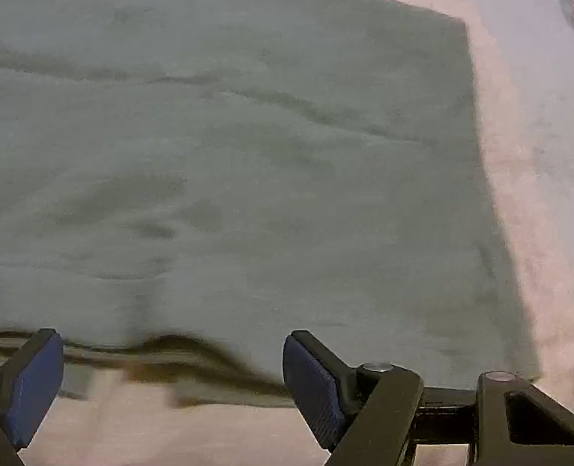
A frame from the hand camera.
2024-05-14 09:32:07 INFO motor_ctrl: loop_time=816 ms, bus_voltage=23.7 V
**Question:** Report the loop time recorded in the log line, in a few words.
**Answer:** 816 ms

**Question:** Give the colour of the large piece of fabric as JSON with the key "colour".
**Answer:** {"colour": "grey-green"}

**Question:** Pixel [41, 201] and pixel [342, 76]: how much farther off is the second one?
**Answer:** 12.8 centimetres

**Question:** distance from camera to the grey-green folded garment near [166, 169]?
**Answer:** 32.5 centimetres

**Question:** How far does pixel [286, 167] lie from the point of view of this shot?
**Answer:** 36.0 centimetres

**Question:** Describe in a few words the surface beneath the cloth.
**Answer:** A pale, pinkish-beige surface

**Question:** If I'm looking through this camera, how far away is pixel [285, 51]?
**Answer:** 40.8 centimetres

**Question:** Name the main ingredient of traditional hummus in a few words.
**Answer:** Chickpeas

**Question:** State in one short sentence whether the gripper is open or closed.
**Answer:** The gripper is open.

